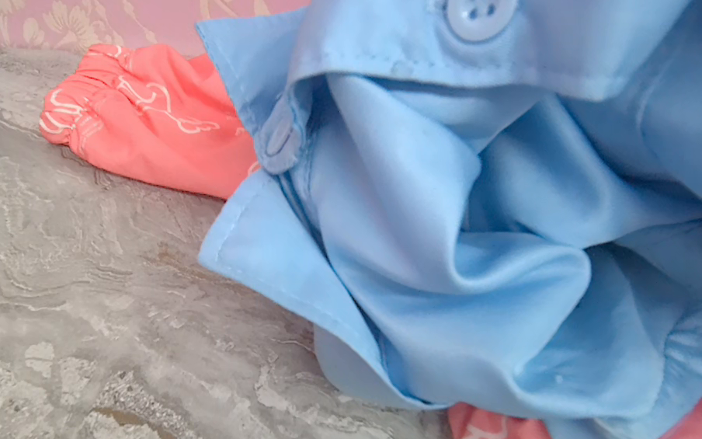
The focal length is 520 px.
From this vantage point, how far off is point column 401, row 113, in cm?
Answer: 12.1 cm
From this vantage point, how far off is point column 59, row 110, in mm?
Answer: 275 mm
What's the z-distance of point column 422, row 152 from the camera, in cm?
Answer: 12.1 cm
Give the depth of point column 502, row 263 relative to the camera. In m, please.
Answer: 0.132 m
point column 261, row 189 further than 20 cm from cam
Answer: No
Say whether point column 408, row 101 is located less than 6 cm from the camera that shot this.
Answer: No
